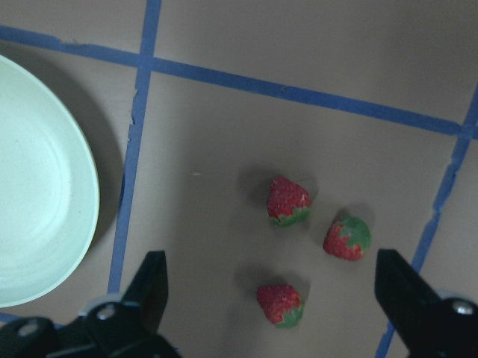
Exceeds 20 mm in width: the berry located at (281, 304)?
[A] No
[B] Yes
[B] Yes
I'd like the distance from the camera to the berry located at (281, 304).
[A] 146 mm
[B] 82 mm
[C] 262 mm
[C] 262 mm
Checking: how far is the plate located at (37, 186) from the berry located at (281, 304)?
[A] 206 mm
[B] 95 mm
[A] 206 mm
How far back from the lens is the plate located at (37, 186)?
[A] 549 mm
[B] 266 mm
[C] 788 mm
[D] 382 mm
[B] 266 mm
